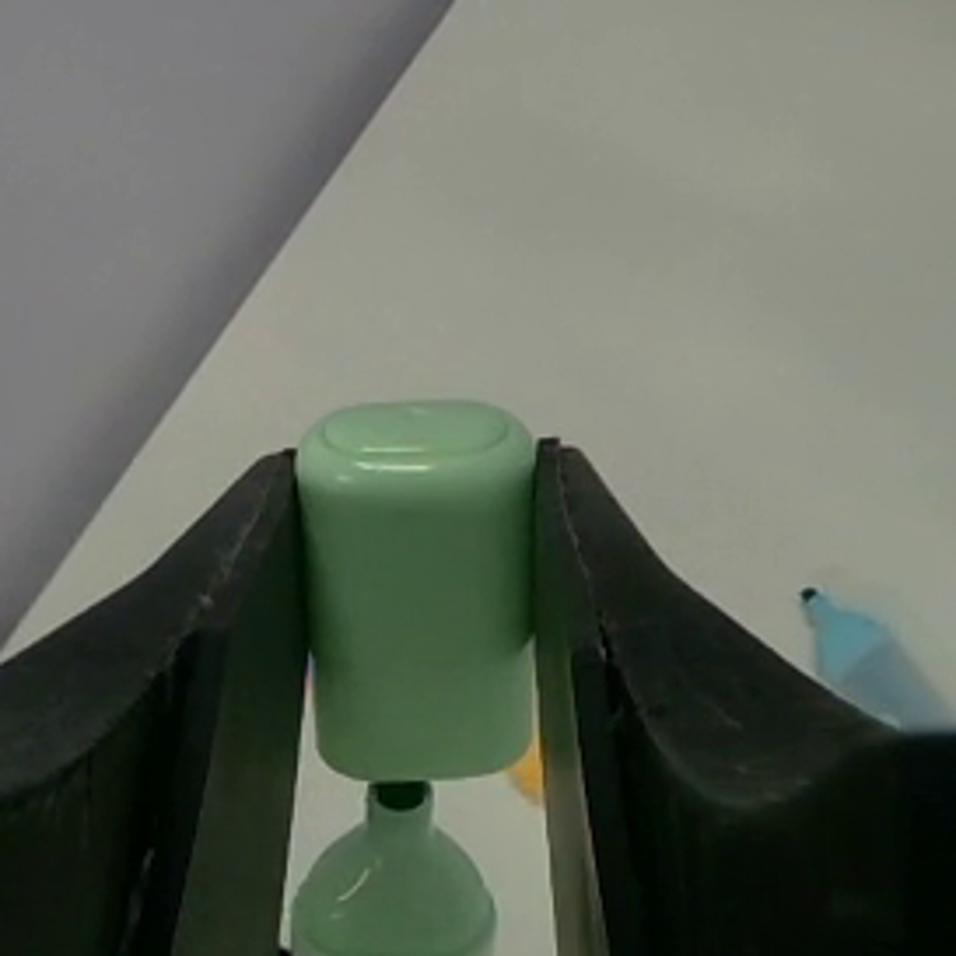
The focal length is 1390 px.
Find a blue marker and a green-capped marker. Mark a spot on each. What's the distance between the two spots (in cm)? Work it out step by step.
Blue marker: pixel (866, 667), depth ≈ 38.6 cm
Green-capped marker: pixel (414, 488), depth ≈ 13.6 cm
Offset in the image plane ≈ 14.2 cm
Depth offset = 38.6 - 13.6 = 25.0 cm
Total distance = √(offset in the image plane² + depth offset²) = √(14.2² + 25.0²) = 28.8 cm
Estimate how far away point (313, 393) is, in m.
0.589
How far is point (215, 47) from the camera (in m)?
0.628
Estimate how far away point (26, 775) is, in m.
0.069
